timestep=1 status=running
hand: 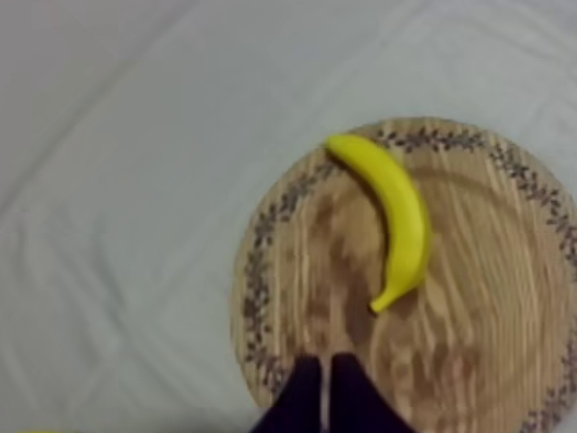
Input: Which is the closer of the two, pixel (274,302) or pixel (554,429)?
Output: Pixel (554,429).
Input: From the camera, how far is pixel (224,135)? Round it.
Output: Roughly 53 centimetres.
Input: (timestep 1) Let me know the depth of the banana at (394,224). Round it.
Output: Roughly 44 centimetres.
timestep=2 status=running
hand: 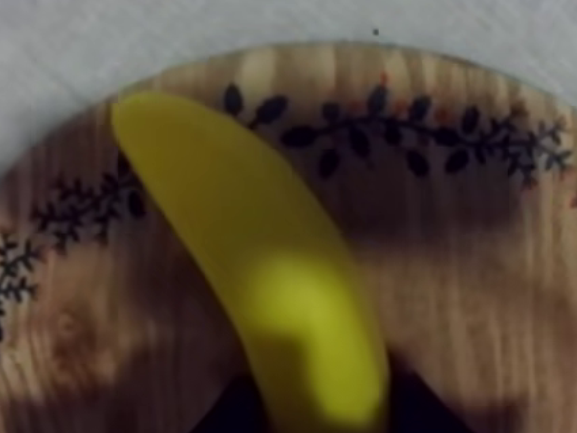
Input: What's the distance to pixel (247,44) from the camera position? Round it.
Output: Roughly 15 centimetres.
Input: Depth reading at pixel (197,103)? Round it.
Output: Roughly 14 centimetres.
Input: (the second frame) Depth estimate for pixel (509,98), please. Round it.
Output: Roughly 14 centimetres.
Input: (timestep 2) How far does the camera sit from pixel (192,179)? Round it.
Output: Roughly 11 centimetres.
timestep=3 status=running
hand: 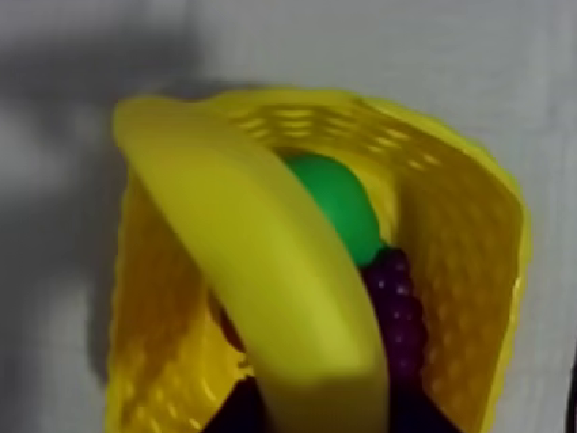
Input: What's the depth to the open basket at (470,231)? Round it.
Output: Roughly 28 centimetres.
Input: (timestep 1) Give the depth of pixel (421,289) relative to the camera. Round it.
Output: Roughly 43 centimetres.
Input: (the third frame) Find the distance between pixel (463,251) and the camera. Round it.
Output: Roughly 28 centimetres.
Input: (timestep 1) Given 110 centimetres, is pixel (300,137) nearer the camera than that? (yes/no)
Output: Yes.
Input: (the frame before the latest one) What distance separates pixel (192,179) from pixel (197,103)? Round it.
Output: Roughly 4 centimetres.
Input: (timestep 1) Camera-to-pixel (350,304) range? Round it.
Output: Roughly 44 centimetres.
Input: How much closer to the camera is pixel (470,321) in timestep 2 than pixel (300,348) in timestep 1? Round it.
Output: 29 centimetres.
